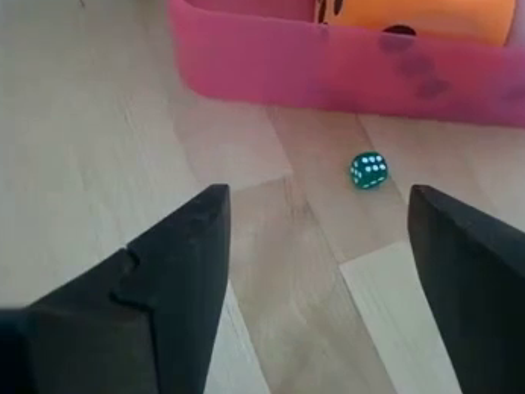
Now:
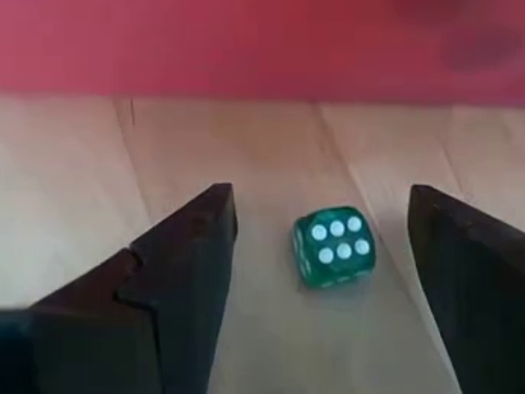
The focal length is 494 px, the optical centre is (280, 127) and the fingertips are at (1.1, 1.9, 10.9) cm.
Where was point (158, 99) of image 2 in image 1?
[286, 107]
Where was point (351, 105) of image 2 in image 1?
[372, 116]
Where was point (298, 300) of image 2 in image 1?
[352, 194]
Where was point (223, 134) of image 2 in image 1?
[315, 125]
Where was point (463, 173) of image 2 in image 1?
[425, 151]
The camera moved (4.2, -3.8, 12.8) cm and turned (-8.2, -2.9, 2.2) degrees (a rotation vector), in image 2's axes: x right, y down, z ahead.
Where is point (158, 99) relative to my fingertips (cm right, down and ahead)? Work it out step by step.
In image 1: (286, 107)
Lens distortion: small
Corrected for the turn = (286, 107) rotated by (8.2, 2.9, -2.2) degrees = (309, 34)
Parallax in x = 309 - 158 = 151 px
Pixels from centre = 309 - 280 = 29 px
Depth = (focal length * move right - pixels from centre * move ahead) / parallax = (494 * 4.2 - 29 * 12.8) / 151 = (2074.8 - 371.2) / 151 = 1703.6 / 151 = 11.3 cm
Right of the camera = (x - centre x) * depth / focal length = (158 - 280) * 11.3 / 494 = -2.8 cm
Down from the camera = (y - centre y) * depth / focal length = (99 - 127) * 11.3 / 494 = -0.6 cm
From the fingertips = (right, down, depth) - fingertips = (-2.8, -0.6, 11.3) - (1.1, 1.9, 10.9) = (-3.9, -2.5, 0.4) cm
Between the fingers? no
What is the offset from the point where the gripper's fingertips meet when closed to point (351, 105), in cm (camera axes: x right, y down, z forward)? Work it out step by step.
In image 1: (372, 116)
Lens distortion: small
Corrected for the turn = (372, 116) rotated by (8.2, 2.9, -2.2) degrees = (398, 40)
Parallax in y = 40 - 105 = -65 px
Pixels from centre = 40 - 127 = -87 px
Depth = (focal length * move down - pixels from centre * move ahead) / parallax = (494 * (-3.8) - (-87) * 12.8) / (-65) = (-1877.2 - (-1113.6)) / (-65) = -763.6 / (-65) = 11.7 cm
Right of the camera = (x - centre x) * depth / focal length = (351 - 280) * 11.7 / 494 = 1.7 cm
Down from the camera = (y - centre y) * depth / focal length = (105 - 127) * 11.7 / 494 = -0.5 cm
From the fingertips = (right, down, depth) - fingertips = (1.7, -0.5, 11.7) - (1.1, 1.9, 10.9) = (0.6, -2.4, 0.8) cm
Between the fingers? no
